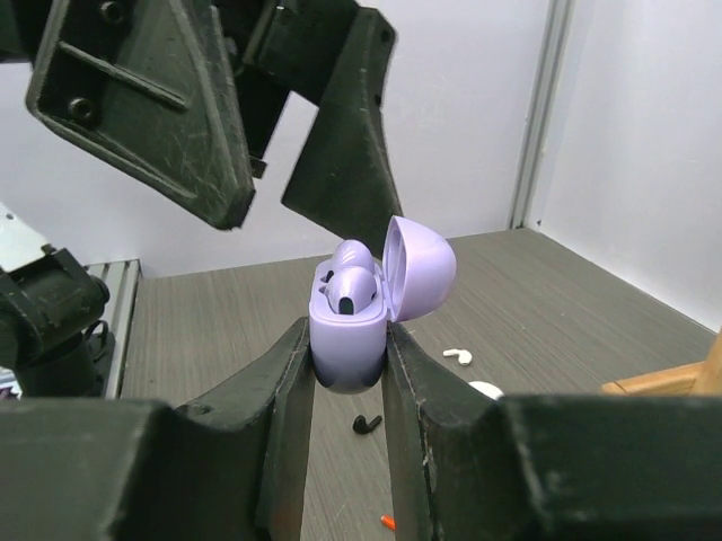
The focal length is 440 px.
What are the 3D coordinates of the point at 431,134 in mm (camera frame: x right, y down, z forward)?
(133, -244, 767)

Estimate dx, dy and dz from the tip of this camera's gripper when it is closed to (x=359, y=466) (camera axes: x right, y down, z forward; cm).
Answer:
(0.6, 14.6, 23.1)

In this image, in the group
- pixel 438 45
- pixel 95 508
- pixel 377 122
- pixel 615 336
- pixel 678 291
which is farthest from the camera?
pixel 438 45

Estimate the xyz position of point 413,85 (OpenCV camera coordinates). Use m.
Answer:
(0.095, -0.310, 0.718)

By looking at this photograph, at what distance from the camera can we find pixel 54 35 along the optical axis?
12.6 centimetres

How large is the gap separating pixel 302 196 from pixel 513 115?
71.8cm

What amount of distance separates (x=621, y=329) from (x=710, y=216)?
0.191 m

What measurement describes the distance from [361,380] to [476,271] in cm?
61.6

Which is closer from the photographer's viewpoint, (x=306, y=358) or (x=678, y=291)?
(x=306, y=358)

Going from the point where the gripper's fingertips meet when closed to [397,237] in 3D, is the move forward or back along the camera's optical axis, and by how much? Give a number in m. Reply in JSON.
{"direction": "back", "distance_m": 0.027}

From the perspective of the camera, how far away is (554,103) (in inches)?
30.87

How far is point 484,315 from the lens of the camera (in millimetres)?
591

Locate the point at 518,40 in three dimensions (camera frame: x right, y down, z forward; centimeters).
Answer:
(27.4, -39.6, 73.7)

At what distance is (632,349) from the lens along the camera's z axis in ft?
1.731

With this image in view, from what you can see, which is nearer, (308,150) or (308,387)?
(308,387)

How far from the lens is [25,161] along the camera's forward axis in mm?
598

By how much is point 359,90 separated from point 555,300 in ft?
1.736

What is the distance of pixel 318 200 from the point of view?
20.1 cm

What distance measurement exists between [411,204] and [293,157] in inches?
9.35

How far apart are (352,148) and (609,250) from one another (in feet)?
2.236

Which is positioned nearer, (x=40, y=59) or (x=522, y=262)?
(x=40, y=59)

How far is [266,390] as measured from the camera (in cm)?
8.7

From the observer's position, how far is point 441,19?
68.4 centimetres

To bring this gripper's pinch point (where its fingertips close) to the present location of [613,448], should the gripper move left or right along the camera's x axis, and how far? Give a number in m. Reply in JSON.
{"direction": "right", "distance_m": 0.021}

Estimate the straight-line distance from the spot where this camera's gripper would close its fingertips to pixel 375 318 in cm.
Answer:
4.1

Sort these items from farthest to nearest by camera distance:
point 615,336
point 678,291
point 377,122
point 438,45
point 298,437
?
point 438,45, point 678,291, point 615,336, point 377,122, point 298,437

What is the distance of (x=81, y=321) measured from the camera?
388mm
